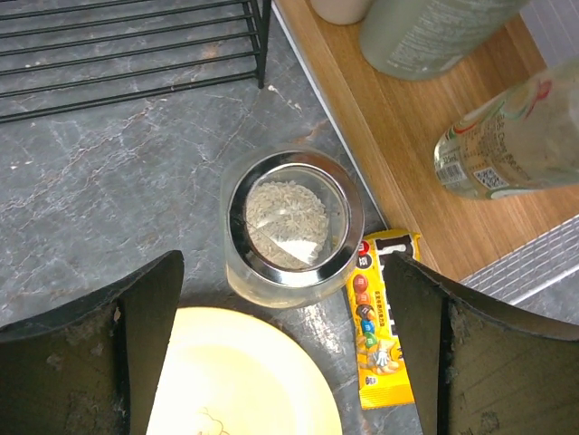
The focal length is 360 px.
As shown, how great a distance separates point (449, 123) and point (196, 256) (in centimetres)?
22.8

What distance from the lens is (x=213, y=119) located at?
27.8cm

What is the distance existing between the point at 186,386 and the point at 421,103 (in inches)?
11.10

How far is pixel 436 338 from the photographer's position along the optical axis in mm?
100

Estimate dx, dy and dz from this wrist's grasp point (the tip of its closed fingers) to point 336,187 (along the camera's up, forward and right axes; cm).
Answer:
(3.3, 2.5, 2.6)

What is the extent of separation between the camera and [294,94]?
0.943 feet

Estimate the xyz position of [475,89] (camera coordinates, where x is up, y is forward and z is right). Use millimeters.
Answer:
(107, 292, 156)

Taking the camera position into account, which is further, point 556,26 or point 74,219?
point 556,26

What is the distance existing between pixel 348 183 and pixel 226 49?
17.9cm

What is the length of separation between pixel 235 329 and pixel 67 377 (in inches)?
7.08

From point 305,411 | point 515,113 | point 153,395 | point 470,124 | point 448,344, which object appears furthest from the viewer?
point 305,411

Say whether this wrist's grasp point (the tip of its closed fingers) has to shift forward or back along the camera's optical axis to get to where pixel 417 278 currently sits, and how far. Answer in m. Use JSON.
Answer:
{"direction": "back", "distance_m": 0.035}

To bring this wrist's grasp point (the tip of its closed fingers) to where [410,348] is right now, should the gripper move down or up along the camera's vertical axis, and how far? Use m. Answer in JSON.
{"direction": "down", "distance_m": 0.026}

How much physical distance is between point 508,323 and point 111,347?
0.094 metres

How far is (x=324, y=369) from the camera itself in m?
0.273

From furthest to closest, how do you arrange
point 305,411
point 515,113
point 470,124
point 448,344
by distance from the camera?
point 305,411
point 470,124
point 515,113
point 448,344

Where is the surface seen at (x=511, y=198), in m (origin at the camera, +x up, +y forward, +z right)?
(0.016, 0.289, 0.184)

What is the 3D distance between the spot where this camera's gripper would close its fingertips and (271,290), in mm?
32

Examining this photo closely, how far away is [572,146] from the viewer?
0.535ft

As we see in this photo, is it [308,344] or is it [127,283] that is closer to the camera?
[127,283]

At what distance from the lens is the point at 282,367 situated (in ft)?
0.818

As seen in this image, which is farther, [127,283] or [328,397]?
[328,397]

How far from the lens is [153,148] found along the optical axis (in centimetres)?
27.1

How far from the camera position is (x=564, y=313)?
30.0 cm

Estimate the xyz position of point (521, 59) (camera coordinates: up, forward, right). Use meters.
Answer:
(0.136, 0.300, 0.200)

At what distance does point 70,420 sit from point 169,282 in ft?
0.207

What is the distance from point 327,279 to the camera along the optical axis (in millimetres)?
172
